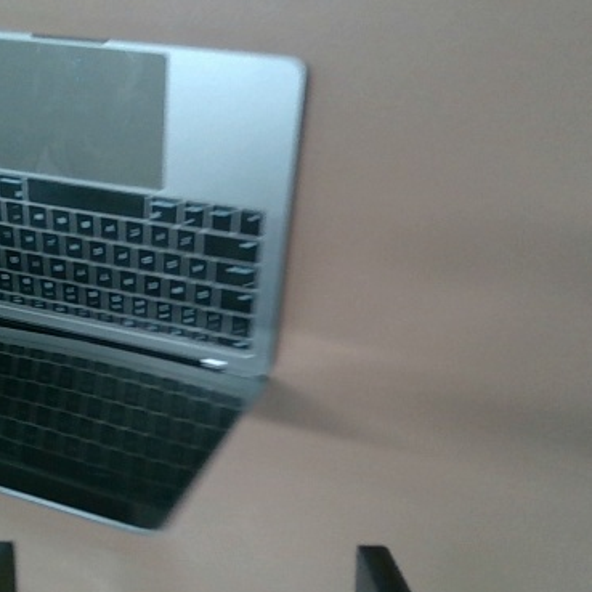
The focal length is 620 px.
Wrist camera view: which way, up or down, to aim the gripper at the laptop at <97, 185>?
up
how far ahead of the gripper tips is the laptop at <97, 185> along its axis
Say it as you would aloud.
twenty-eight centimetres
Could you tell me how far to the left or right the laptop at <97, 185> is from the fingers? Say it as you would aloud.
left: eight centimetres
